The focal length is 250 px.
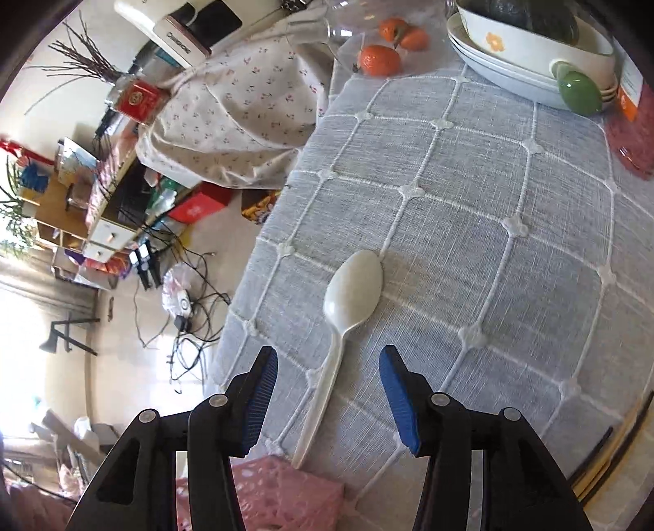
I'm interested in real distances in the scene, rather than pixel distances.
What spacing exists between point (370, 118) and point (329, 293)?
15.8cm

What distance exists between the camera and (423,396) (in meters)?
0.07

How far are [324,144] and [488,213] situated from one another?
0.15 metres

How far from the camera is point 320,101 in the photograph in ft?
1.08

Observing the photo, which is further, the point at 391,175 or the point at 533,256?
the point at 391,175

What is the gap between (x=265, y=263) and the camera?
8.05 inches

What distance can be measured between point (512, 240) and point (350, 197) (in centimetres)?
11.4

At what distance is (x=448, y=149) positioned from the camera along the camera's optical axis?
5.99 inches

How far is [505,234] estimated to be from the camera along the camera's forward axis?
0.12m

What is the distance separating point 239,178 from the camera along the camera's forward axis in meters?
0.50

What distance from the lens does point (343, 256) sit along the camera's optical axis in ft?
0.56

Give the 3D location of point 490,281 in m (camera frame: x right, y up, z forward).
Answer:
(0.090, -0.007, 0.118)

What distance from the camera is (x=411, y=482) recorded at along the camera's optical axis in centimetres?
10.1

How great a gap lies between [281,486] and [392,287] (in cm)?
14.5

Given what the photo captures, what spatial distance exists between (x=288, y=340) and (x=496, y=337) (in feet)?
0.44

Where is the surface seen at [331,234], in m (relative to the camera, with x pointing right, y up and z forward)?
(0.003, 0.022, 0.180)

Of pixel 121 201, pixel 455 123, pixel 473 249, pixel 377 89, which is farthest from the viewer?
pixel 121 201

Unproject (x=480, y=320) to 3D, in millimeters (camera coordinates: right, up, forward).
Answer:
(83, -28, 115)

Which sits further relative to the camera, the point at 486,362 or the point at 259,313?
the point at 259,313

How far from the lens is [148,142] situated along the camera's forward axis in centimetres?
41.3

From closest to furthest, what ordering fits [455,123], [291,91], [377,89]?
[455,123] < [377,89] < [291,91]

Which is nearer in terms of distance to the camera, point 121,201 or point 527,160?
point 527,160

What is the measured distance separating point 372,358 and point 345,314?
0.107 feet
